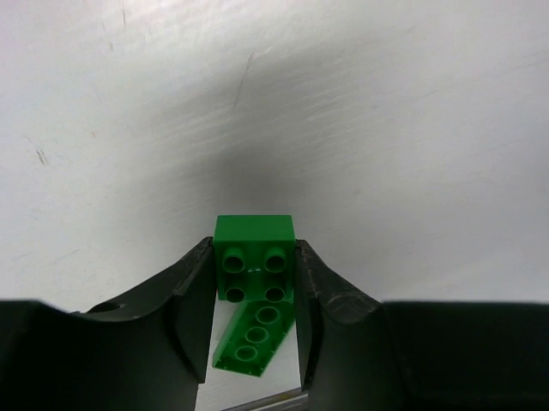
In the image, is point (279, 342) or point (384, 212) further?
point (279, 342)

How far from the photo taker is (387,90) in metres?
0.143

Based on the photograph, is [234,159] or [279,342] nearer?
[234,159]

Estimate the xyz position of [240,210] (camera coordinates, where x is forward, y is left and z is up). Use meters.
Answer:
(0.164, 0.013, -0.001)

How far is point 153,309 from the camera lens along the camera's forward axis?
2.78 inches

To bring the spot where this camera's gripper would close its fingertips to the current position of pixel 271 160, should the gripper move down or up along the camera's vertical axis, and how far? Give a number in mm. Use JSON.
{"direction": "up", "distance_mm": 39}

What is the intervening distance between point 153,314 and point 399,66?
5.24 inches

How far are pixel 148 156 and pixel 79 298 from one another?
0.094m

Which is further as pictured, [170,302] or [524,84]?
[524,84]

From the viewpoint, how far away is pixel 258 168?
0.509 feet

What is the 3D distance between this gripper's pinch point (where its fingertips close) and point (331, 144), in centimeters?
5.7

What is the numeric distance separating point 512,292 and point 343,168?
0.143 meters

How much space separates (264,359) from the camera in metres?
0.200

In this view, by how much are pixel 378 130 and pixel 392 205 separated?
41mm

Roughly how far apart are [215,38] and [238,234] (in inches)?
3.02

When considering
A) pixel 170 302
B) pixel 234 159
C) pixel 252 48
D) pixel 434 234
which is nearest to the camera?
pixel 170 302

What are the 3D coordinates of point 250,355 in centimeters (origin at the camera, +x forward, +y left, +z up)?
(19.6, 1.1, -8.6)

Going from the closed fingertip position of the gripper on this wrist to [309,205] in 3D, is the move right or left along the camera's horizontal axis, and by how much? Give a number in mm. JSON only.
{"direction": "right", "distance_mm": 26}

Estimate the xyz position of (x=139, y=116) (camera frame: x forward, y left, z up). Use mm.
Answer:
(140, 54, 39)

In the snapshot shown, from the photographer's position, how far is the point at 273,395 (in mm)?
236

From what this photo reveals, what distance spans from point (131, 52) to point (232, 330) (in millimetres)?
146

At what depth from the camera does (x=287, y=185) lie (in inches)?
6.31

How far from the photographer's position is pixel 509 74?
14.4cm

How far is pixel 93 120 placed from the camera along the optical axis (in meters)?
0.139

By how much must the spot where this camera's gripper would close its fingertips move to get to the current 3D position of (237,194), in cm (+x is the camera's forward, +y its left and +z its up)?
(1.1, 0.9, 2.3)

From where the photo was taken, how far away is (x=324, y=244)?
0.583 ft

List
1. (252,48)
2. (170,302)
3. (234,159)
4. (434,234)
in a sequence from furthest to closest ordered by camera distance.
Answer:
(434,234)
(234,159)
(252,48)
(170,302)
